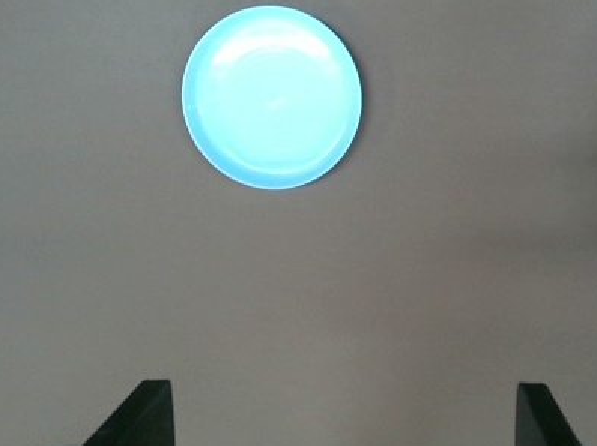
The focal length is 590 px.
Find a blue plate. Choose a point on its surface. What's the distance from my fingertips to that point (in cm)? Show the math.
Where the fingertips would meet: pixel (344, 415), depth ≈ 16.4 cm
Blue plate: pixel (271, 98), depth ≈ 60.5 cm
Ahead = object depth - fingertip depth = 60.5 - 16.4 = 44.1 cm
Right of the fingertips ≈ -10.3 cm
Down from the fingertips ≈ -16.3 cm
Straight-line distance = √(ahead² + right² + down²) = √(44.1² + (-10.3)² + (-16.3)²) = 48.1 cm
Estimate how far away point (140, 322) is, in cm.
66.7
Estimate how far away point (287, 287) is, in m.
0.65
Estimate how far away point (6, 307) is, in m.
0.67
